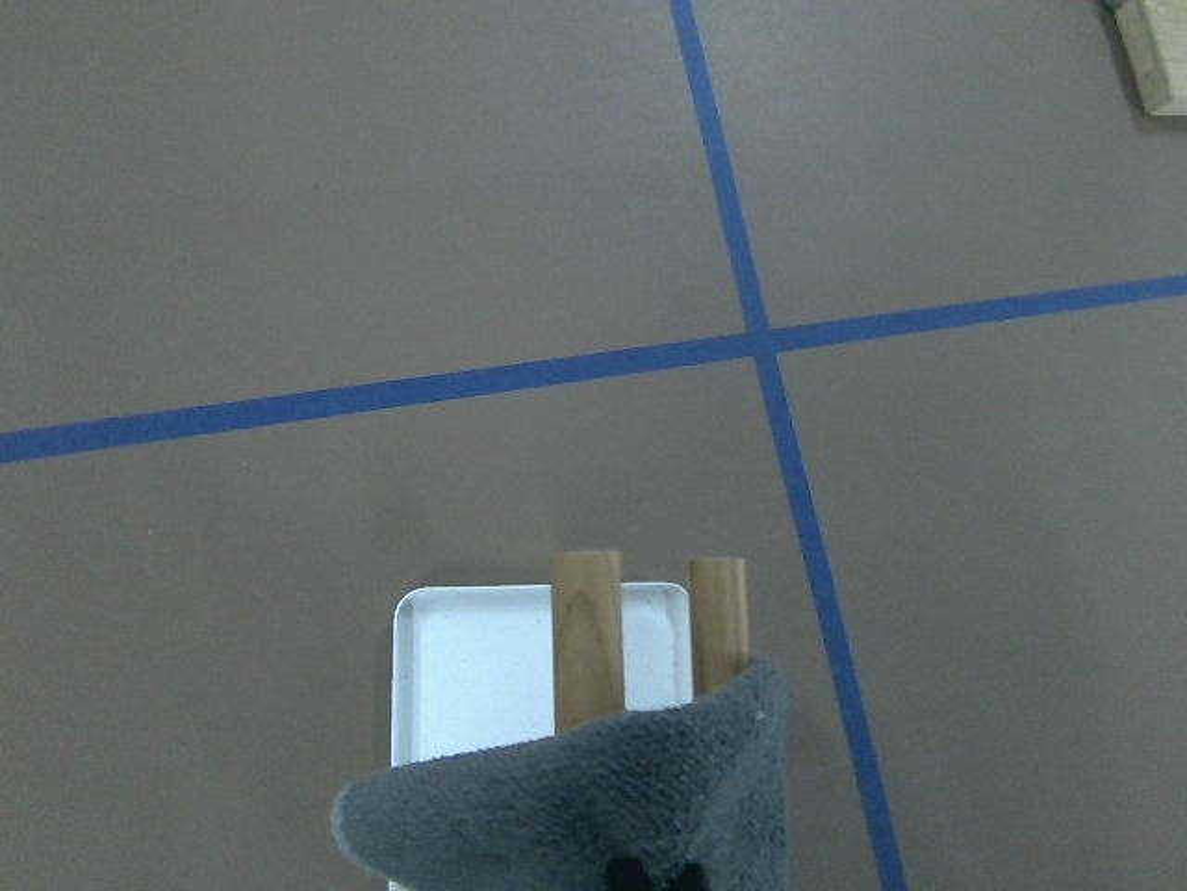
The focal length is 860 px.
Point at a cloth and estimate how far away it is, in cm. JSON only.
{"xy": [637, 799], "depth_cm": 13.1}
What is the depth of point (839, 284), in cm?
39.8
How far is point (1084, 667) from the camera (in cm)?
38.9
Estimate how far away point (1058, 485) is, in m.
0.41
